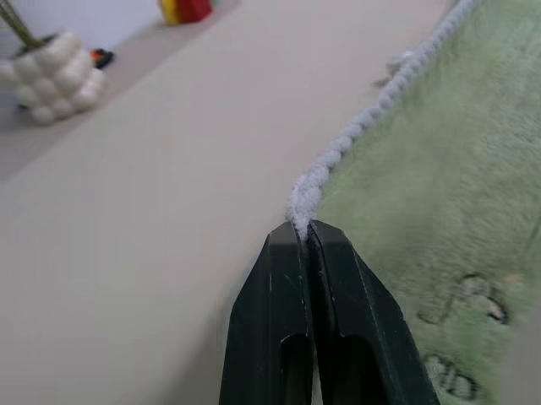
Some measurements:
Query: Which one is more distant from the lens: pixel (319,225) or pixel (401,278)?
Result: pixel (401,278)
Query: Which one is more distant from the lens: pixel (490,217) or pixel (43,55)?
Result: pixel (43,55)
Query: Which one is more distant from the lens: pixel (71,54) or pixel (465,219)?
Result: pixel (71,54)
